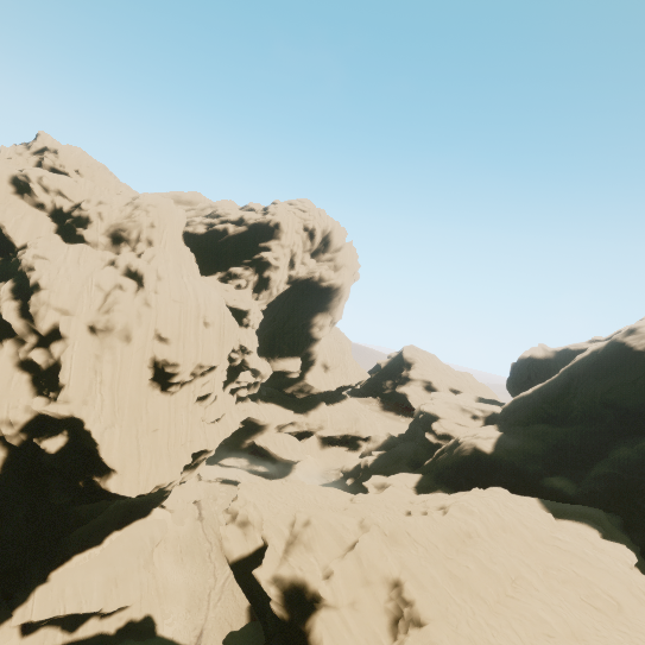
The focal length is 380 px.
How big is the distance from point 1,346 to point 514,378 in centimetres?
7946

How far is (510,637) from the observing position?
772 inches

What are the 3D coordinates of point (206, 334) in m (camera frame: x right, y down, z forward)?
(-13.55, 1.51, 44.81)

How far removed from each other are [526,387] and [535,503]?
143ft

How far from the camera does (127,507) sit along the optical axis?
4668 cm

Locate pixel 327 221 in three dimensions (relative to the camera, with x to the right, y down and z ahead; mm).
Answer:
(956, -17667, 68367)

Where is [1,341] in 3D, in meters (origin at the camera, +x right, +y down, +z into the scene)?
(-29.65, 1.87, 35.92)

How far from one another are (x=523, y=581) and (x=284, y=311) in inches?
2103

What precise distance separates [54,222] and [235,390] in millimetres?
33297

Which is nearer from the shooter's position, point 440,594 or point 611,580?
point 440,594

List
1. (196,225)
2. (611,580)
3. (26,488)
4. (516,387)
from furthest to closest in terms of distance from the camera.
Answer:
(516,387), (196,225), (26,488), (611,580)

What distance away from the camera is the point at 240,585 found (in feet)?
91.4

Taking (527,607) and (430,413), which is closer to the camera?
(527,607)

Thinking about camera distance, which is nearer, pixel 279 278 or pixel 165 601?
pixel 165 601

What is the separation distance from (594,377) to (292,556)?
130 ft

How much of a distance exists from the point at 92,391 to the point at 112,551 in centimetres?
2213

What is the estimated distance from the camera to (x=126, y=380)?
3731 cm

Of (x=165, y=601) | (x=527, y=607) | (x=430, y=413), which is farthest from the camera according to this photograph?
(x=430, y=413)

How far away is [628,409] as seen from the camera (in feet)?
126

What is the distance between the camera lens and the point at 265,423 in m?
69.2

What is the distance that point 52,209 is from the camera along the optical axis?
165ft

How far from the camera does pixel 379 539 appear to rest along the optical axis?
25447mm

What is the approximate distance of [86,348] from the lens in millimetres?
36480
